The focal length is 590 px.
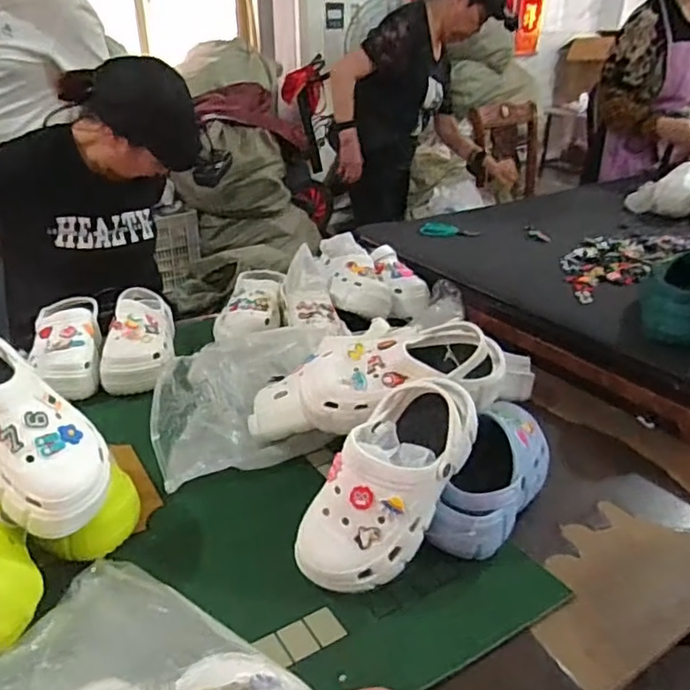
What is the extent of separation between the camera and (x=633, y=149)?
7.849ft

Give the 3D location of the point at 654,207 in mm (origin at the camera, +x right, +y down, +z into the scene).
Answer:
(918, -407, 1825)

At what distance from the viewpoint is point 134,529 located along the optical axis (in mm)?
676

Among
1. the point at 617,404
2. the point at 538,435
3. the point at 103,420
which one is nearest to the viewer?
the point at 538,435

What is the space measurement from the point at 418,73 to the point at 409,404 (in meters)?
2.036

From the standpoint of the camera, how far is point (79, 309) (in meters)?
1.037

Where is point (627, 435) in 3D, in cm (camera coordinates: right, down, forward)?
(47.9, 15.7, 102.3)

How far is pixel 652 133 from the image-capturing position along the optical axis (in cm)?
232.7

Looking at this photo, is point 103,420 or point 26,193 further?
point 26,193

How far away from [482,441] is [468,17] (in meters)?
2.101

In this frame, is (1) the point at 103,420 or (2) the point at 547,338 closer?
(1) the point at 103,420

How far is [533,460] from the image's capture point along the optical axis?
760 mm

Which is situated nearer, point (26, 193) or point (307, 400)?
point (307, 400)

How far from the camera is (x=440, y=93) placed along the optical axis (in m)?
2.425

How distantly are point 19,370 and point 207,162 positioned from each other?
0.731 meters

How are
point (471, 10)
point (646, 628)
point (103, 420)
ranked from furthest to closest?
point (471, 10), point (103, 420), point (646, 628)

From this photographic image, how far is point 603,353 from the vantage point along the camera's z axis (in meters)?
1.061

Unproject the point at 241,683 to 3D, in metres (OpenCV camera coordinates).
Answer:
(-0.080, 0.260, 0.438)

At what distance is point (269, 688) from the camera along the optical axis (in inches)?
17.19

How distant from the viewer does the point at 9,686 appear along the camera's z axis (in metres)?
0.449

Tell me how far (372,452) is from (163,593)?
0.825ft

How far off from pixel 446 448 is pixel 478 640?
7.72 inches

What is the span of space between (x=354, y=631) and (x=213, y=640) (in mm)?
151
